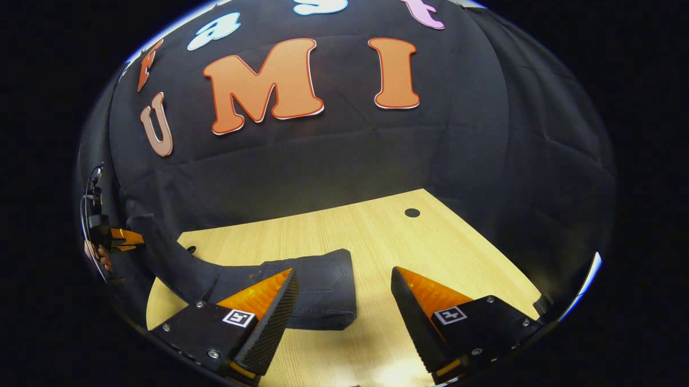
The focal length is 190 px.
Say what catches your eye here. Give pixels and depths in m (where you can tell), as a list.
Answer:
- wooden table (408, 247): 0.488 m
- lifted leg (173, 264)

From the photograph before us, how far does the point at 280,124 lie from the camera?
1.667ft

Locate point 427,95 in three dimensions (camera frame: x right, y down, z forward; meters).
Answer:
(0.296, -0.393, 0.515)

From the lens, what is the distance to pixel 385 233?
0.559 metres

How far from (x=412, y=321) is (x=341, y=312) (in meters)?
0.262

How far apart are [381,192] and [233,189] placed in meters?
0.591

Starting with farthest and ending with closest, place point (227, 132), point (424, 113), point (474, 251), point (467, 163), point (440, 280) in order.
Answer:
point (467, 163), point (424, 113), point (227, 132), point (474, 251), point (440, 280)

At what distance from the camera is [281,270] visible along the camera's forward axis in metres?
0.407

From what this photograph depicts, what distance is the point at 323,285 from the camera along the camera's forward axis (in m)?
0.347

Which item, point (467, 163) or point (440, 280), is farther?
point (467, 163)

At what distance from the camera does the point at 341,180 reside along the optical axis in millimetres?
673

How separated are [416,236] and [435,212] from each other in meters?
0.162

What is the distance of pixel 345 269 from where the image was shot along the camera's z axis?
1.285 feet

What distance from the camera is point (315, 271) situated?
38.7 centimetres

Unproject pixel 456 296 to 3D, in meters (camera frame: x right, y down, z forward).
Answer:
(0.072, 0.074, 0.084)

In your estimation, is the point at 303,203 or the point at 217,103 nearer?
the point at 217,103

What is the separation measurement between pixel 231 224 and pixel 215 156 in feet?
1.184

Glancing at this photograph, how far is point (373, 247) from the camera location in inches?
20.28
